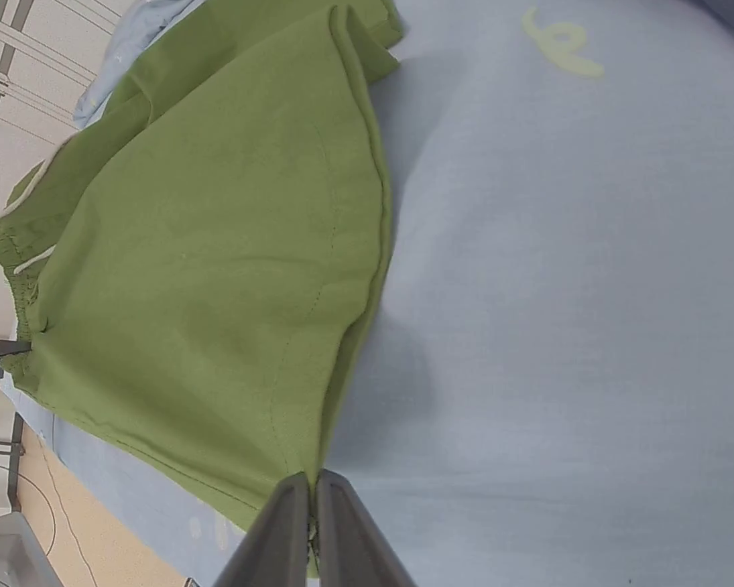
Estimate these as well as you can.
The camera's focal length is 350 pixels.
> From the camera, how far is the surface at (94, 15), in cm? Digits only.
91.8
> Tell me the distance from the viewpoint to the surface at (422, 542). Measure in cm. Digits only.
9.2
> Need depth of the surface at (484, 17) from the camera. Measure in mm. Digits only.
141
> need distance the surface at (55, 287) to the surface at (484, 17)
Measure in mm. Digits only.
387
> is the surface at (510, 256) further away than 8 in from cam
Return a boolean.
false
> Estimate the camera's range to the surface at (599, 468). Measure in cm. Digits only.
7.8
